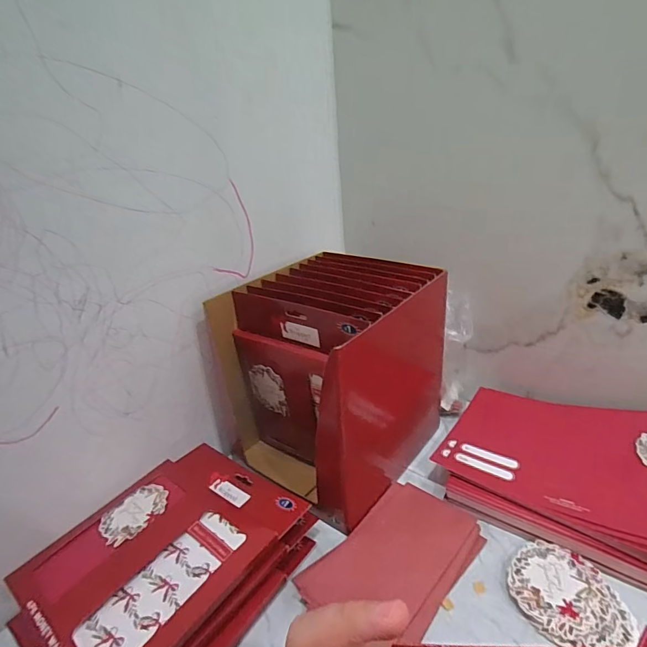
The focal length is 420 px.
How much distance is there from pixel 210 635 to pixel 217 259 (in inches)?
15.20

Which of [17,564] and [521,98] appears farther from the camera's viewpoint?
[521,98]

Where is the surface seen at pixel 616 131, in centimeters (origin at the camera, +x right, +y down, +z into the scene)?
(30.1, -19.7, 43.4)

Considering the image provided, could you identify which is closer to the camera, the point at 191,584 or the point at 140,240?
the point at 191,584

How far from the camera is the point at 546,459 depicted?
19.24 inches

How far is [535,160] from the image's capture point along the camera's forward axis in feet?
1.60

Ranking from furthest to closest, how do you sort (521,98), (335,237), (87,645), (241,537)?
(335,237) > (521,98) > (241,537) > (87,645)

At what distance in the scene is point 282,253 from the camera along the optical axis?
60.9 cm

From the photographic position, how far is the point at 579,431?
50.8 cm

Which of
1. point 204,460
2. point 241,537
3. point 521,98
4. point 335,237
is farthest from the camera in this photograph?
point 335,237

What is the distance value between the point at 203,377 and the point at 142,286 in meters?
0.15

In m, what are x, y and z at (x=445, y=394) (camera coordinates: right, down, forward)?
(0.180, 0.105, 0.622)

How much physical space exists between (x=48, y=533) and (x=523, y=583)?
470 mm

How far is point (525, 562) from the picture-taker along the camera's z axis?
0.41m

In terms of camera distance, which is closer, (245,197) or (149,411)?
(149,411)

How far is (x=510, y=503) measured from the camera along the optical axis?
464 mm

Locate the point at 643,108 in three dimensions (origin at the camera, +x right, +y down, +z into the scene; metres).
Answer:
(0.315, -0.211, 0.414)

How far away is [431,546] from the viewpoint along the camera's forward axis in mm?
439

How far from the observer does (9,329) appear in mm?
371

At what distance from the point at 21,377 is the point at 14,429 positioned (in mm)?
51

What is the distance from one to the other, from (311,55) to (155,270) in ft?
1.21

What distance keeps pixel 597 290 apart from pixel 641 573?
293mm

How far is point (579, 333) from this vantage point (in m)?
0.53
